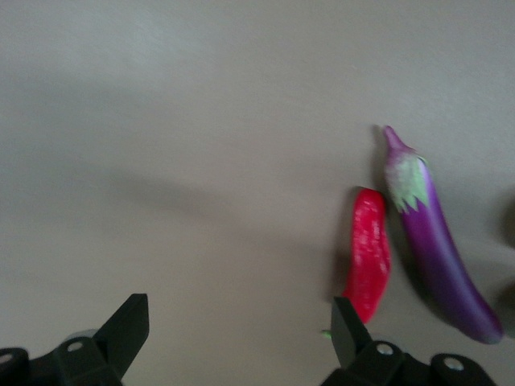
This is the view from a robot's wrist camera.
Query: Pushed sideways the short way to the frame's border, which border does the eggplant hit, right or left?
Result: right
Query: If the robot grabbed at the view's centre and missed the eggplant, which way should the next attempt move, right or left?
Result: right
Query: Of the two sideways gaps around the chili at pixel (368, 254), is the gap to the left border the larger one?
Result: yes
